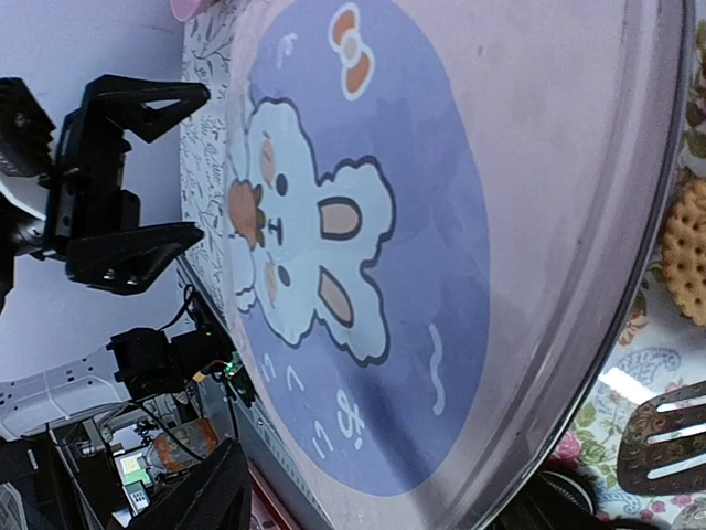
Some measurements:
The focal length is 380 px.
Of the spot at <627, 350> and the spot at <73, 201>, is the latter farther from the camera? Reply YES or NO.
YES

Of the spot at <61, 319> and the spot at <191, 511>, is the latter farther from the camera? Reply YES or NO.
NO

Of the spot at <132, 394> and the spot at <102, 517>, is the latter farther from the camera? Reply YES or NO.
YES

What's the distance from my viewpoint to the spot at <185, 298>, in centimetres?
53.7 cm

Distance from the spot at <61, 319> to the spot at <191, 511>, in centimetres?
66.6 cm

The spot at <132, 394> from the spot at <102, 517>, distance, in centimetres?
69.9 cm

